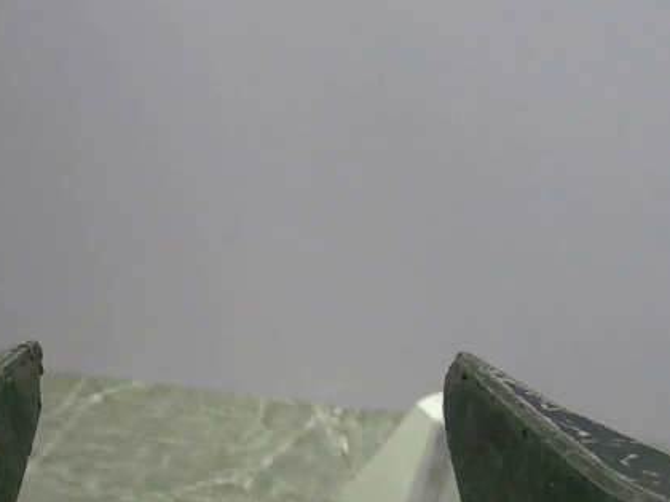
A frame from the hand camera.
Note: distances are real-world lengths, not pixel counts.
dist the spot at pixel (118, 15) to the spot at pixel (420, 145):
34 centimetres
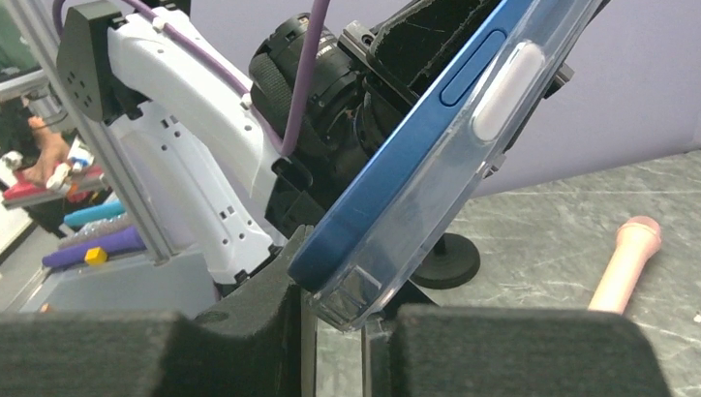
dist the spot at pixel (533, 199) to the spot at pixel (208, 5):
59 centimetres
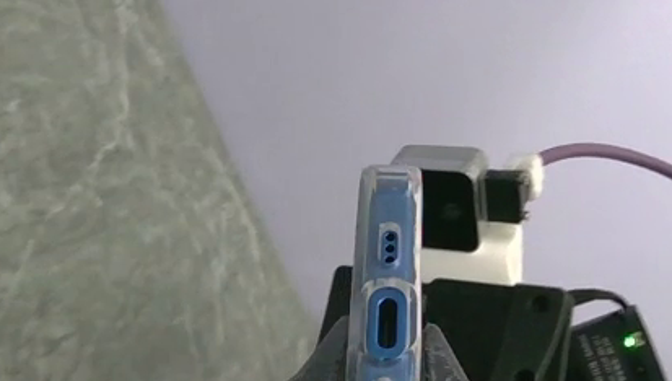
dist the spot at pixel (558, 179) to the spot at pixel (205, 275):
38 centimetres
